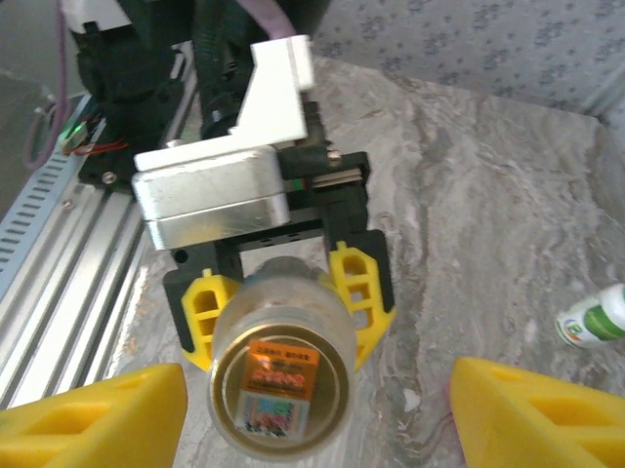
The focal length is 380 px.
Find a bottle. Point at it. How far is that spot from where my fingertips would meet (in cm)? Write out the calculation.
Where the fingertips would meet: pixel (318, 378), depth ~ 9.3 cm
Bottle: pixel (593, 322), depth ~ 40.7 cm
Ahead = object depth - fingertip depth = 40.7 - 9.3 = 31.4 cm
Right of the fingertips ~ 30.0 cm
Down from the fingertips ~ 5.9 cm
Distance = sqrt(ahead**2 + right**2 + down**2) = sqrt(31.4**2 + 30.0**2 + 5.9**2) = 43.8 cm
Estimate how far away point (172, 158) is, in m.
0.11
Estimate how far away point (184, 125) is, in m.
0.50
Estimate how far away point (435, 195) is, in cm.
52.8
